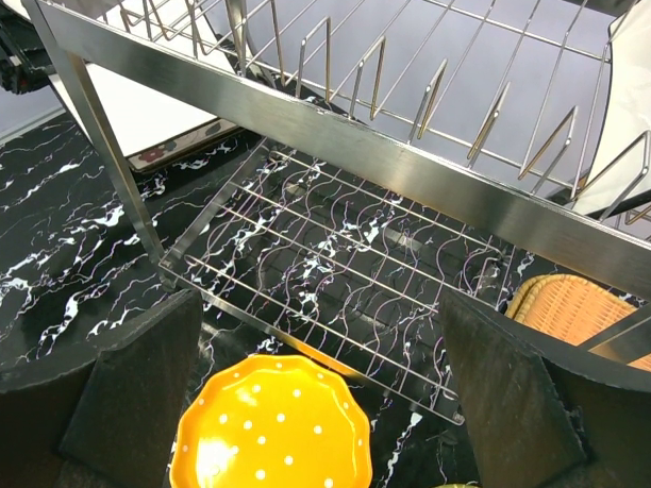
depth at the point at (289, 324): 20.5 inches
Distance (the point at (189, 399), the point at (289, 324)): 5.6 inches
the point at (149, 195) z-depth: 24.1 inches
d(the point at (430, 276), the point at (470, 265)): 2.6 inches
estimated depth of the point at (430, 276): 22.4 inches
the point at (470, 265) camera distance: 23.2 inches
the point at (446, 402) depth value: 19.1 inches
depth at the point at (553, 13): 17.2 inches
